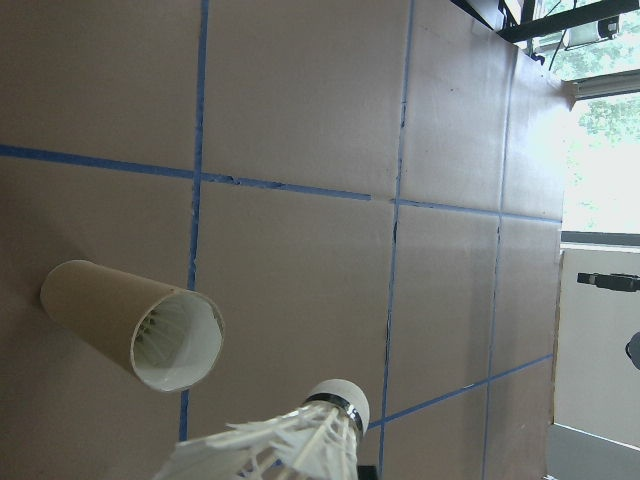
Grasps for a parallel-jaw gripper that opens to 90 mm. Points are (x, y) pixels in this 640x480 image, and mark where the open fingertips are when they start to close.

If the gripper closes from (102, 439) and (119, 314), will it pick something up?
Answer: No

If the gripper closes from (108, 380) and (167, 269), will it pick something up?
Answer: Yes

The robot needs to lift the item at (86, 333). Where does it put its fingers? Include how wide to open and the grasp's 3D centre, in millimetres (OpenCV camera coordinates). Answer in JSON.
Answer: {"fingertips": [[130, 394], [194, 276]], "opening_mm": 89, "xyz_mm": [-109, 59, 328]}

